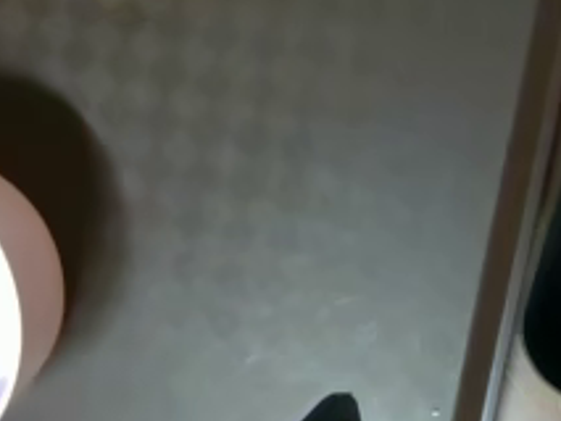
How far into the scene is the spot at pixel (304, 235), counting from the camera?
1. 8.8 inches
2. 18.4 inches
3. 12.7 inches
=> 3. 12.7 inches
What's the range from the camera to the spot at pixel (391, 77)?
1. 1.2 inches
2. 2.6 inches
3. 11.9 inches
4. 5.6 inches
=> 3. 11.9 inches
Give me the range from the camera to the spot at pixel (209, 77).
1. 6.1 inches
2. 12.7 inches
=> 2. 12.7 inches
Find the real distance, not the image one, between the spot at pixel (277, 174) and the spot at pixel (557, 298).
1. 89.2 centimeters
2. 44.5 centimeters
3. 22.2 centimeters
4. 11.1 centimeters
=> 4. 11.1 centimeters
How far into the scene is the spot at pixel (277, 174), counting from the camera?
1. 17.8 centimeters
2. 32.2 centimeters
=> 2. 32.2 centimeters
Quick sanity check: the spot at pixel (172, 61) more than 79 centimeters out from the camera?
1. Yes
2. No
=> 2. No
